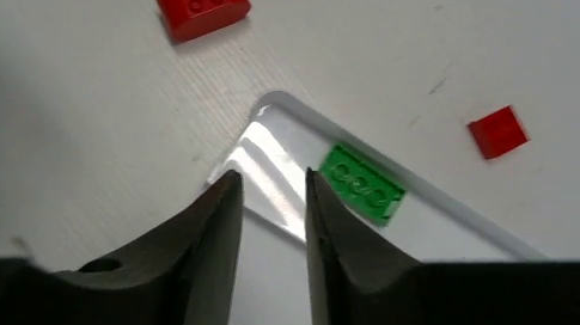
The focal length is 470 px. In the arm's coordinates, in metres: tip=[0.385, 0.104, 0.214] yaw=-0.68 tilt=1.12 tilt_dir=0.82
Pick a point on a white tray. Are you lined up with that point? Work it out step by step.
White tray: at (286, 138)
Where the gripper would land if lowered vertically: (245, 214)
Offset right in the picture ≈ 0.028 m
Offset up in the picture ≈ 0.057 m
Picture right, in the arm's axes = (cos(yaw), sin(yaw)) = (cos(-0.68), sin(-0.68)) = (0.778, -0.629)
Picture up, in the arm's axes = (-sin(yaw), cos(yaw)) = (0.629, 0.778)
Move = offset right × picture right + offset up × picture up = 0.028 × (0.778, -0.629) + 0.057 × (0.629, 0.778) = (0.058, 0.027) m
New position = tip + move = (0.385, 0.104) + (0.058, 0.027) = (0.443, 0.131) m
Distance to move = √(0.058² + 0.027²) = 0.064 m
Lined up (within 0.02 m)? 0.064 ≥ 0.02, so no
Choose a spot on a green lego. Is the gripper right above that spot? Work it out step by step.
Green lego: at (362, 188)
Where the gripper would land if lowered vertically: (245, 214)
Offset right in the picture ≈ 0.085 m
Offset up in the picture ≈ 0.021 m
Picture right, in the arm's axes = (cos(yaw), sin(yaw)) = (cos(-0.68), sin(-0.68)) = (0.778, -0.629)
Picture up, in the arm's axes = (-sin(yaw), cos(yaw)) = (0.629, 0.778)
Move = offset right × picture right + offset up × picture up = 0.085 × (0.778, -0.629) + 0.021 × (0.629, 0.778) = (0.079, -0.037) m
New position = tip + move = (0.385, 0.104) + (0.079, -0.037) = (0.464, 0.067) m
Distance to move = √(0.079² + (-0.037)²) = 0.087 m
Lined up (within 0.02 m)? 0.087 ≥ 0.02, so no
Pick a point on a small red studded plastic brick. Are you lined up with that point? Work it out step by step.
Small red studded plastic brick: at (201, 2)
Where the gripper would land if lowered vertically: (245, 214)
Offset right in the picture ≈ -0.037 m
Offset up in the picture ≈ 0.143 m
Picture right, in the arm's axes = (cos(yaw), sin(yaw)) = (cos(-0.68), sin(-0.68)) = (0.778, -0.629)
Picture up, in the arm's axes = (-sin(yaw), cos(yaw)) = (0.629, 0.778)
Move = offset right × picture right + offset up × picture up = -0.037 × (0.778, -0.629) + 0.143 × (0.629, 0.778) = (0.061, 0.135) m
New position = tip + move = (0.385, 0.104) + (0.061, 0.135) = (0.446, 0.239) m
Distance to move = √(0.061² + 0.135²) = 0.148 m
Lined up (within 0.02 m)? 0.148 ≥ 0.02, so no
